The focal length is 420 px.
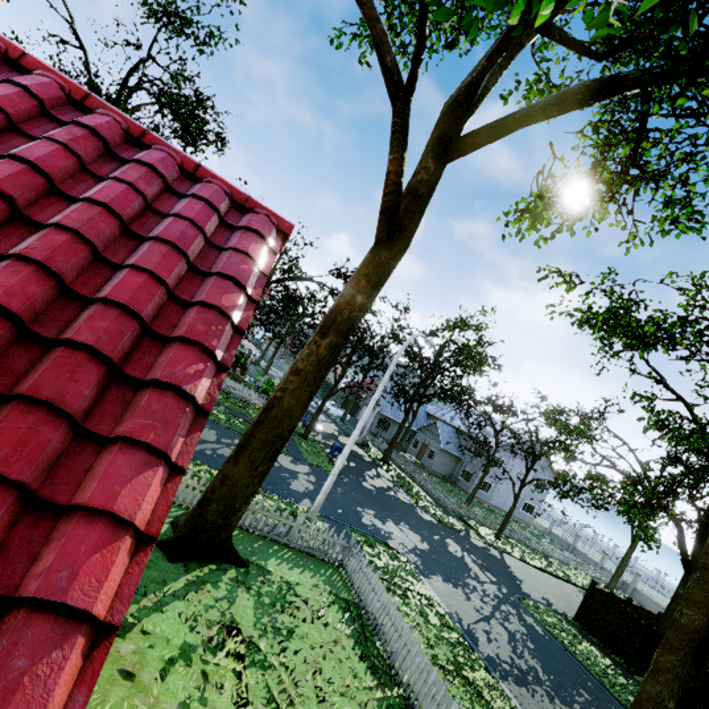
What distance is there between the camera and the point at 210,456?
56.8ft

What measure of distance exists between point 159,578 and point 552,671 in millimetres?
14419

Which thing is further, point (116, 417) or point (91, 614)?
point (116, 417)

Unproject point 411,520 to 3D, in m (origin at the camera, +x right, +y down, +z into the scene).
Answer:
(3.23, 9.65, 24.75)

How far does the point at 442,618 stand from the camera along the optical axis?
47.3 feet

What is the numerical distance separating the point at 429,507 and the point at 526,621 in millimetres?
12316

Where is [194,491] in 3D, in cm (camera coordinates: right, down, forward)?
(-462, 394, 1196)

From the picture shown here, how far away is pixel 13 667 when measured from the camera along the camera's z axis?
5.29ft

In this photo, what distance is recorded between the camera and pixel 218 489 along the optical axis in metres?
10.0

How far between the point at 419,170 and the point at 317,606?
11.6 m

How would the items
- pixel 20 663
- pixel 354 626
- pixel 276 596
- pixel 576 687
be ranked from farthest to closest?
pixel 576 687
pixel 354 626
pixel 276 596
pixel 20 663

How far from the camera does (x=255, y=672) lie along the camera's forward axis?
7.47 metres

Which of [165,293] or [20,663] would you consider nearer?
[20,663]

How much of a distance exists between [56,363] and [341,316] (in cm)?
850

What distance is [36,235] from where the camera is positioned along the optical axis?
2776 mm

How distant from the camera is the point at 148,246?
3275mm

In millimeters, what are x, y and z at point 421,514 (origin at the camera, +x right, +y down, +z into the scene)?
(4319, 10421, 27872)

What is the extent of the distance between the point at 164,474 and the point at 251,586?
9009 millimetres

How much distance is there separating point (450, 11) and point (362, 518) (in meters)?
19.3

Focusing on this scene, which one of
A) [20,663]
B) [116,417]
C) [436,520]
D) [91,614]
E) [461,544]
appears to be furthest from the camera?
[436,520]

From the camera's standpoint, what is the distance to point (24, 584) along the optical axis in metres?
1.80

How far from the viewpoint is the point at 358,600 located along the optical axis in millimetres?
12127

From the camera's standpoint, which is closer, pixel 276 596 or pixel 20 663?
pixel 20 663
